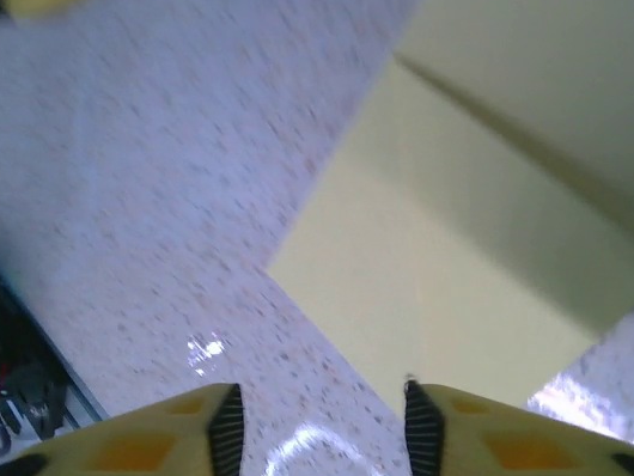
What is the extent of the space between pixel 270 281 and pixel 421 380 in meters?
0.071

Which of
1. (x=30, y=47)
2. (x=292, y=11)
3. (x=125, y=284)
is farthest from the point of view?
(x=30, y=47)

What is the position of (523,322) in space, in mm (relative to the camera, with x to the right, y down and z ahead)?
(58, 24, 130)

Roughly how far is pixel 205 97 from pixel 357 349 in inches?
4.78

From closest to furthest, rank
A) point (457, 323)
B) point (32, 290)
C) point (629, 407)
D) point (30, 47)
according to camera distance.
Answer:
point (629, 407)
point (457, 323)
point (30, 47)
point (32, 290)

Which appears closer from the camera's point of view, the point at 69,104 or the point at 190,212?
the point at 190,212

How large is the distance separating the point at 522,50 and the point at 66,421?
375 millimetres

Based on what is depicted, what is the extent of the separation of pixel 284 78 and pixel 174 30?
2.76 inches

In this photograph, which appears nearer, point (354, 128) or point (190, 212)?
point (354, 128)

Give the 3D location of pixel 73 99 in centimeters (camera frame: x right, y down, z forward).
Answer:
(-14.1, -8.0, 26.9)

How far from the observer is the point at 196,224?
0.214 m

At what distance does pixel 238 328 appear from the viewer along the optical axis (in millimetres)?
206

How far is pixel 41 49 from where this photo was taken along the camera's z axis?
286 millimetres

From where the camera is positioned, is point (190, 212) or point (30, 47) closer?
point (190, 212)

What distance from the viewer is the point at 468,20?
0.419ft

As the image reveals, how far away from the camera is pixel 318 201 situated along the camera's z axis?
0.553ft

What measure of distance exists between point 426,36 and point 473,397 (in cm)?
10.2

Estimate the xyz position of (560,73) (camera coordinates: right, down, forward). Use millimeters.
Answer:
(61, -41, 116)

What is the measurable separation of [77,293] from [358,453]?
217mm

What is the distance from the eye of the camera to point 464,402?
80 millimetres

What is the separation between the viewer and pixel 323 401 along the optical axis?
181 millimetres

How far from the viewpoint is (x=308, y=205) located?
0.172m

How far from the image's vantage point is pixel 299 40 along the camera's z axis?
0.164 m
